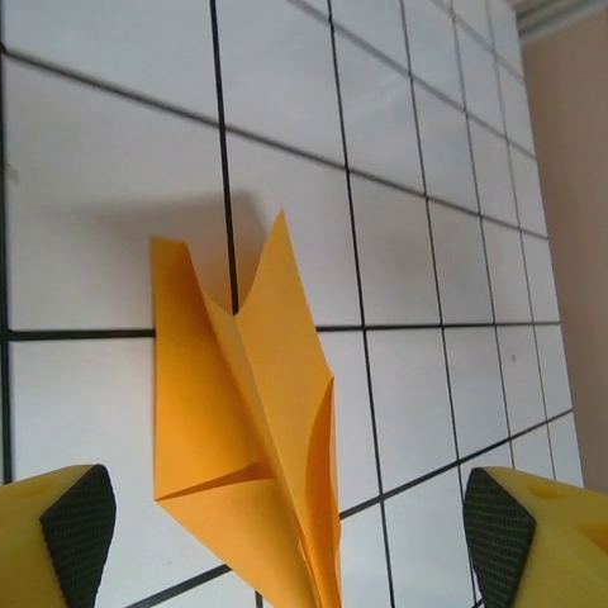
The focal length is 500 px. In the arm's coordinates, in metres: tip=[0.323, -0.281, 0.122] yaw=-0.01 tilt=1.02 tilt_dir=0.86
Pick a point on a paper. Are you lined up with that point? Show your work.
Paper: pixel (246, 475)
Going straight down, the gripper lands at: (50, 462)
Error right in the image ≈ 0.088 m
Error up in the image ≈ -0.008 m
Image right, in the arm's axes = (cos(yaw), sin(yaw)) = (cos(-0.01), sin(-0.01)) = (1.000, -0.010)
Image up, in the arm's axes = (-sin(yaw), cos(yaw)) = (0.010, 1.000)
Move = error right × image right + error up × image up = 0.088 × (1.000, -0.010) + (-0.008) × (0.010, 1.000) = (0.088, -0.009) m
New position = tip + move = (0.323, -0.281) + (0.088, -0.009) = (0.411, -0.290) m
Length of the move = √(0.088² + (-0.009)²) = 0.088 m
Lined up (within 0.02 m)? 0.088 ≥ 0.02, so no
